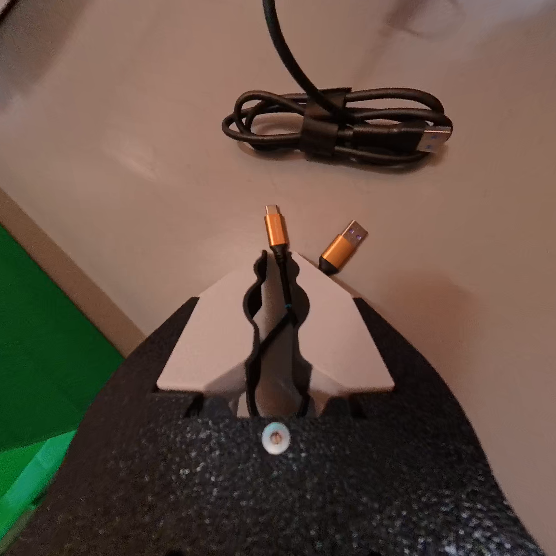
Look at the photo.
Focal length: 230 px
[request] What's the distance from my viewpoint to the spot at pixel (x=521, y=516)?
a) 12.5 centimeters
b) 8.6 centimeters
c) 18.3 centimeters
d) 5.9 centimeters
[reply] a
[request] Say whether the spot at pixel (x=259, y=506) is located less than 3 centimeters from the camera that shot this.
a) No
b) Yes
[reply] a
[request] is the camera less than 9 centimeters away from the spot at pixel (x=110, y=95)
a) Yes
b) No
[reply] b
